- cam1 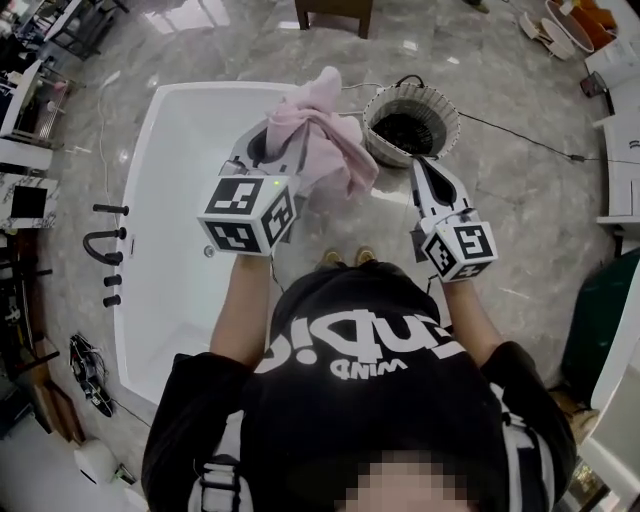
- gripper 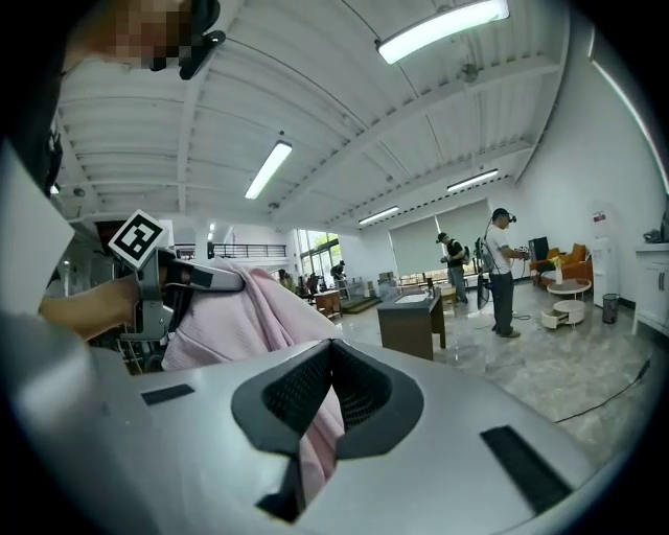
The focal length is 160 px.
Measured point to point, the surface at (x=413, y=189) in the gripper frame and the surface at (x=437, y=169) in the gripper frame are 0.67 meters apart.
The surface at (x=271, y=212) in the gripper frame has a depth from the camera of 3.47 meters.
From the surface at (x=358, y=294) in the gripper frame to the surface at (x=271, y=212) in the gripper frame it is 3.63 meters.
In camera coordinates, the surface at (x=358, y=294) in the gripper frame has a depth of 5.24 meters.
